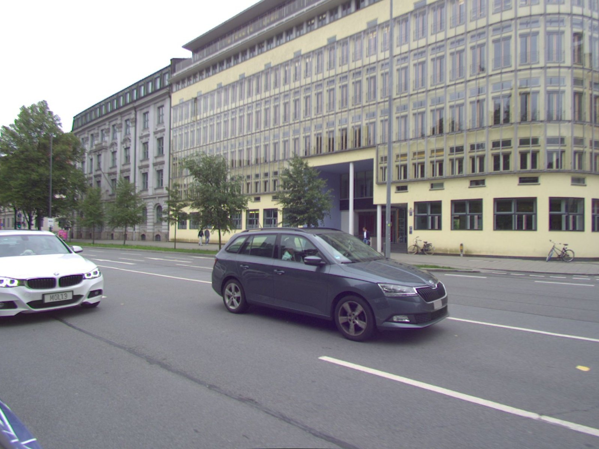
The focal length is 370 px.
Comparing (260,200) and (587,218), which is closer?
(587,218)

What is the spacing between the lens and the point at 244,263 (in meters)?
6.18

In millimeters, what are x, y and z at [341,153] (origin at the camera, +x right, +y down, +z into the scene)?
(3348, -5523, 29869)

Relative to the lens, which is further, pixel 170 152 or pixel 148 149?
pixel 148 149

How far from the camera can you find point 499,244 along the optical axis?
884 inches

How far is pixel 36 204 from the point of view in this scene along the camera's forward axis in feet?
166

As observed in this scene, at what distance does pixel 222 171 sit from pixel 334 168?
10.5 meters

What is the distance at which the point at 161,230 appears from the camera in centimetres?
4834

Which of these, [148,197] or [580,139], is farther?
[148,197]

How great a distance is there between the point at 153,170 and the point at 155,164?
111 cm

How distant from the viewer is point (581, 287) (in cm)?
1081

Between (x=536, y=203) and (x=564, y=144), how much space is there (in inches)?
141

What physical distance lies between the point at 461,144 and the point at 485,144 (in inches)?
64.3

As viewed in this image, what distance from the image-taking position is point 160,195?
47.8 m

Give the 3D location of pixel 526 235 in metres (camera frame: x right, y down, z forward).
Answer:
(13.16, 0.61, 21.84)

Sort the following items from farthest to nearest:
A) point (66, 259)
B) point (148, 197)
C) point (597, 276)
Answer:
point (148, 197) > point (597, 276) > point (66, 259)

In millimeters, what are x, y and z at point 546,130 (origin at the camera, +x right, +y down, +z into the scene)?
(14067, -5249, 21484)

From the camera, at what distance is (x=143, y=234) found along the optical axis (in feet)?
169

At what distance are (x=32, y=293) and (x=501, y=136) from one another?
2382 centimetres

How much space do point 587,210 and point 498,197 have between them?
481cm

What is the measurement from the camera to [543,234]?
21614mm

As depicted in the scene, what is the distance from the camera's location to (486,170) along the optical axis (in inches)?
1092

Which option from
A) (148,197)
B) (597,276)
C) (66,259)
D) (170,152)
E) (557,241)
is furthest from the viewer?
(148,197)
